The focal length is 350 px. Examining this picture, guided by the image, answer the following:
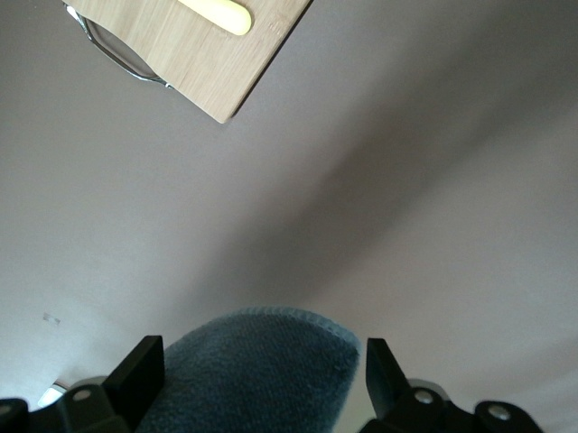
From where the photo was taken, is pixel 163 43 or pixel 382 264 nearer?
pixel 163 43

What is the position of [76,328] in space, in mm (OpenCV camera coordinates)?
(-371, 192, 598)

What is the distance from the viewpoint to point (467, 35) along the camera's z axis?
0.283 meters

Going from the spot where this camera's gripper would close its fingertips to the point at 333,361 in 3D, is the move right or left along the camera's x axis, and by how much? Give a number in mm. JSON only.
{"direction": "right", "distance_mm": 31}

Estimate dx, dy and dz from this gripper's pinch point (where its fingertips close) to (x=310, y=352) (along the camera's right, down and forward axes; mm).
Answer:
(20, 3, -1)

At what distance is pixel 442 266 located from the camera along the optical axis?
39.8 cm

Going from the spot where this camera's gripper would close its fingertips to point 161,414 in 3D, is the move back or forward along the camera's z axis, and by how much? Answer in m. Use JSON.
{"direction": "back", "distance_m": 0.034}

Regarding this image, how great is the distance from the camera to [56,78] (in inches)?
14.41

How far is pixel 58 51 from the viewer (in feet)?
1.150

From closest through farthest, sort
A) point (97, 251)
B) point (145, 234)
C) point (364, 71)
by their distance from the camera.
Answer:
point (364, 71) < point (145, 234) < point (97, 251)

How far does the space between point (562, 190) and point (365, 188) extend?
0.185 meters

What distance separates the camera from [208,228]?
0.432m

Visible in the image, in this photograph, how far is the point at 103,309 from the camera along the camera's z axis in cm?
55.6

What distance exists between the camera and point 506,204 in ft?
1.141

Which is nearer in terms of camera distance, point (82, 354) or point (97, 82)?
point (97, 82)

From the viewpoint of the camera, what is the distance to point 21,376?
0.725 metres

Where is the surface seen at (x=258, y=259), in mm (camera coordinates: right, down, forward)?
(-41, 52, 442)

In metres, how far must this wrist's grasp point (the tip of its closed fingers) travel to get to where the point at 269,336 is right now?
0.004

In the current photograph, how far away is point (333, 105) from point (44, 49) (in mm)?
299

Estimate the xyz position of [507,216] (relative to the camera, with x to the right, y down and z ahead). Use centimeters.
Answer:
(22.0, -0.2, 35.4)

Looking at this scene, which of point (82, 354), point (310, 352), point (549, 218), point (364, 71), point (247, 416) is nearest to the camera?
point (247, 416)

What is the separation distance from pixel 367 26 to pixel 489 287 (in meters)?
0.312

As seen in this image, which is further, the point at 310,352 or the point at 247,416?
the point at 310,352

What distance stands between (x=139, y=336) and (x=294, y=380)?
513 millimetres

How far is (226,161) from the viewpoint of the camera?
1.247 ft

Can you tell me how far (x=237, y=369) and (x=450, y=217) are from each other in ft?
0.972

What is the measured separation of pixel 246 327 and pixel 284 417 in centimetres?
4.8
